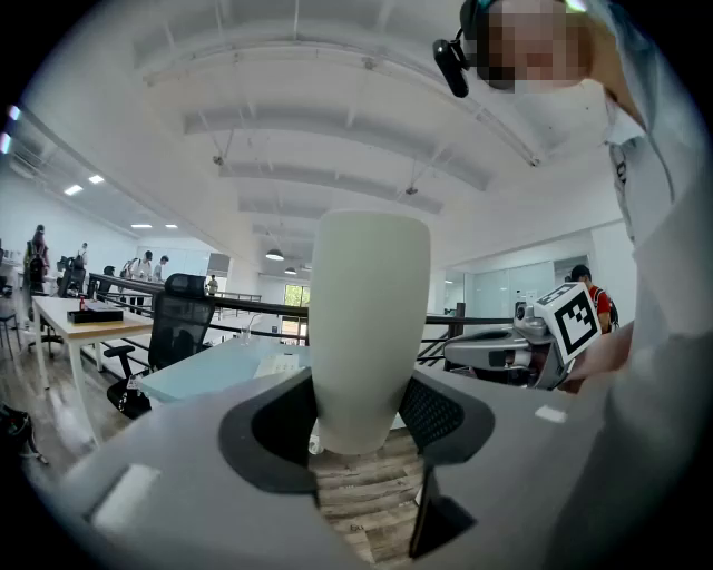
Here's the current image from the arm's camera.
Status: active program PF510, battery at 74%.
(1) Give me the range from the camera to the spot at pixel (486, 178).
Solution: 258cm
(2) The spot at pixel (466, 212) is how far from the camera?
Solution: 345cm
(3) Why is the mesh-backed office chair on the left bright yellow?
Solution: The office chair on the left is actually black, not yellow.
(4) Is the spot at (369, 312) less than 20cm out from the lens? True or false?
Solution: True
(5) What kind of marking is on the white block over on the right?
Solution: It has a black-and-white square marker pattern, like a fiducial tag.
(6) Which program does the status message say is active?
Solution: PF510
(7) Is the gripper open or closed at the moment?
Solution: It is partly open, with its jaws on either side of a pale, rounded object.
